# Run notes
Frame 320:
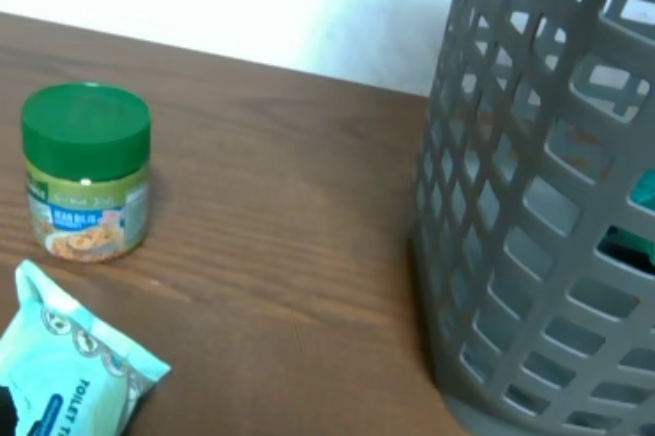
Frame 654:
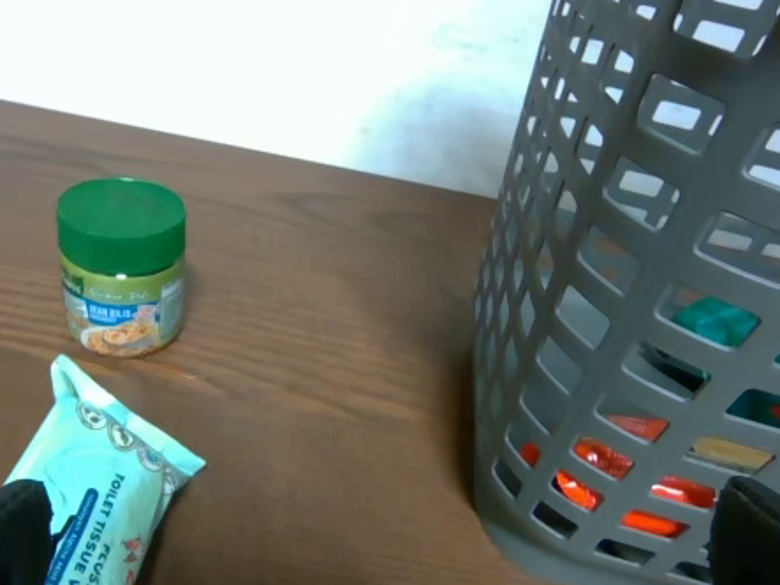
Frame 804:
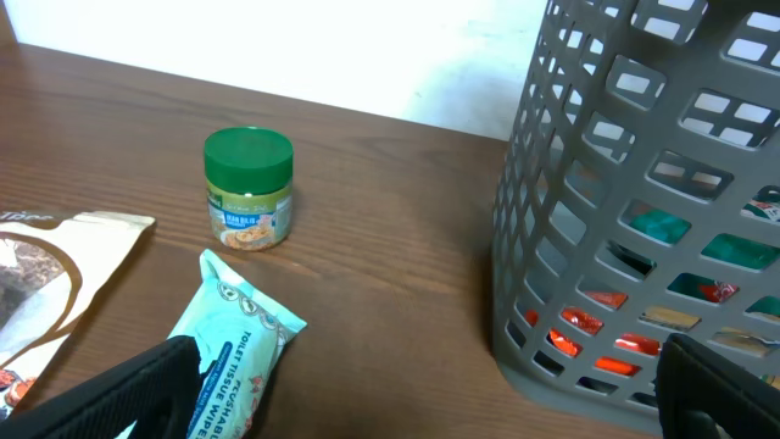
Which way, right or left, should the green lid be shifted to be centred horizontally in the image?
Right
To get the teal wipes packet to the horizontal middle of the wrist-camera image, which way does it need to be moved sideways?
Right
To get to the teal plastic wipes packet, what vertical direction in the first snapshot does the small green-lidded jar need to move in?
Down
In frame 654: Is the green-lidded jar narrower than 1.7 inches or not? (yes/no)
No
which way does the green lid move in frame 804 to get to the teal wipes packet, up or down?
Down
